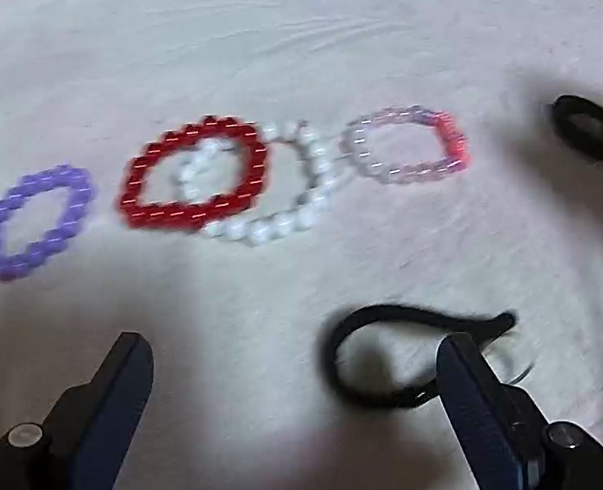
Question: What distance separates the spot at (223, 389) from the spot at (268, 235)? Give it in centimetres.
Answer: It comes to 6.0 cm.

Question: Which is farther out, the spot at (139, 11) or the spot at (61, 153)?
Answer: The spot at (139, 11) is farther.

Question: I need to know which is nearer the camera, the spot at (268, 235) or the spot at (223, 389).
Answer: The spot at (223, 389) is nearer the lens.

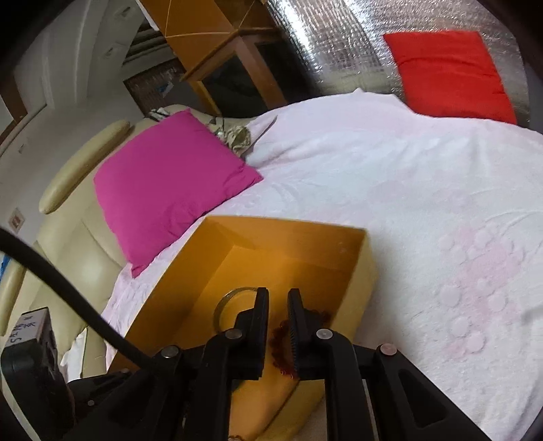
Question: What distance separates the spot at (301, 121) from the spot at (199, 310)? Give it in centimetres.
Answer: It comes to 46.5 cm.

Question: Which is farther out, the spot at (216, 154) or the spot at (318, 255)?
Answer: The spot at (216, 154) is farther.

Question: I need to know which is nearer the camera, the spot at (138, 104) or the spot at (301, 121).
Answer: The spot at (301, 121) is nearer the lens.

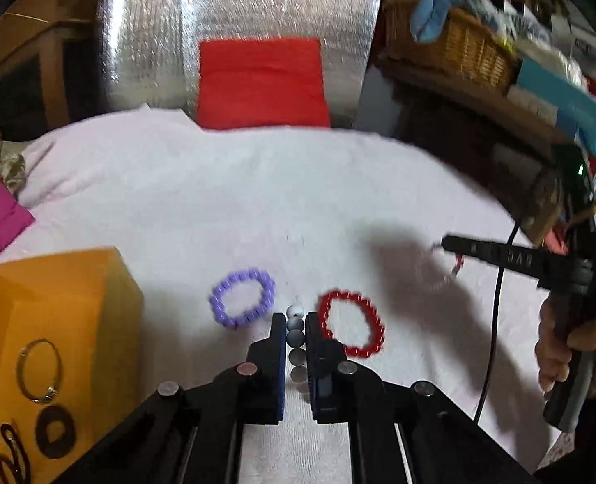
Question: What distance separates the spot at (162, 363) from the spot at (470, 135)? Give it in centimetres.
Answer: It comes to 105.8 cm.

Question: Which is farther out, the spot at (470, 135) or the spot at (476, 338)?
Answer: The spot at (470, 135) is farther.

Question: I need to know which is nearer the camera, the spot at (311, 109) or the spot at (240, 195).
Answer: The spot at (240, 195) is nearer the lens.

